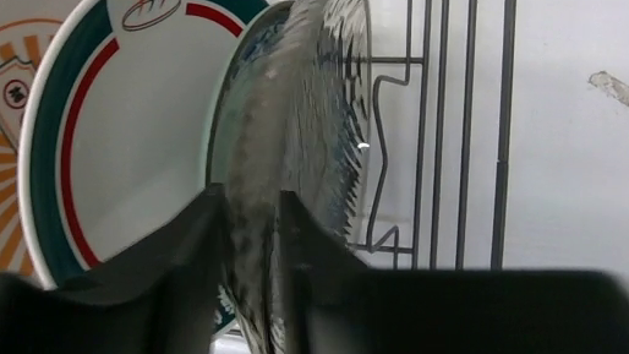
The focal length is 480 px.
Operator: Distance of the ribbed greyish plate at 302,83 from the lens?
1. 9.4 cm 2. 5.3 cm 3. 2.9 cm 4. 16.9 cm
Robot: 4.
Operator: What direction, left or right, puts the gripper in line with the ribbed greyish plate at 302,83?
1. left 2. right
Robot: 2.
